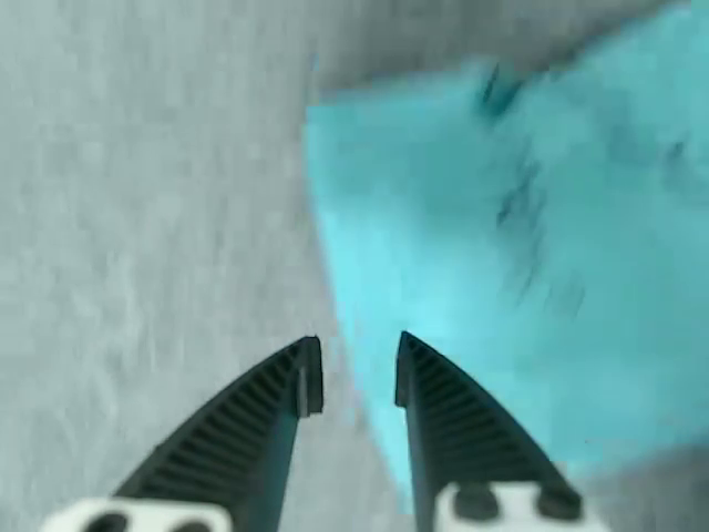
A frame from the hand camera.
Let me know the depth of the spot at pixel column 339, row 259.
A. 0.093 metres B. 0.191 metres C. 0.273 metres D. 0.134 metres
B.
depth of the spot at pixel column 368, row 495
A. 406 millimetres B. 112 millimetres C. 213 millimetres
C.
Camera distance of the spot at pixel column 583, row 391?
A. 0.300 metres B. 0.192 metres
B.
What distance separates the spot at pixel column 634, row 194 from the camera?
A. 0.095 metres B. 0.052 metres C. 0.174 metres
C.
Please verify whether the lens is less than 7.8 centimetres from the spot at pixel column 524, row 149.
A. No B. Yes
A.
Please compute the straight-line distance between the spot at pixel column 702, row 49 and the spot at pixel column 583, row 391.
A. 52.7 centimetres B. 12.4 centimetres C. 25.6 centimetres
B.
